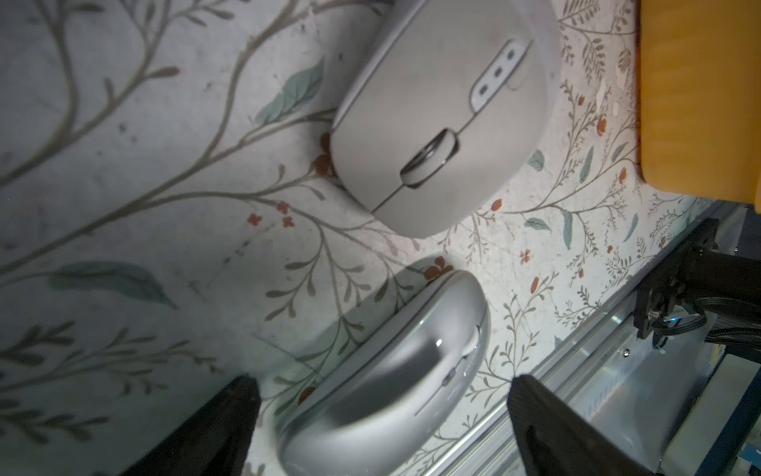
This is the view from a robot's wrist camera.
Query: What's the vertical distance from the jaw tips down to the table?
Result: 0.9 inches
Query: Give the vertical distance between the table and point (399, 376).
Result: 0.8 inches
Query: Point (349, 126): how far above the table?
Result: 0.8 inches
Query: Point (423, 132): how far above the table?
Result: 1.1 inches
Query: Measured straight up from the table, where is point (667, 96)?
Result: 0.7 inches
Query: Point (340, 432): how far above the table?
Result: 0.7 inches
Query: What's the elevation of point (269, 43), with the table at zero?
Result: 0.0 inches
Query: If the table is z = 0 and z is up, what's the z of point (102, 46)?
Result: 0.0 inches
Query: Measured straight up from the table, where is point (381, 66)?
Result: 1.0 inches
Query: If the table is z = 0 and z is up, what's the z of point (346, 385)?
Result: 0.6 inches
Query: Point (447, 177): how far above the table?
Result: 1.1 inches
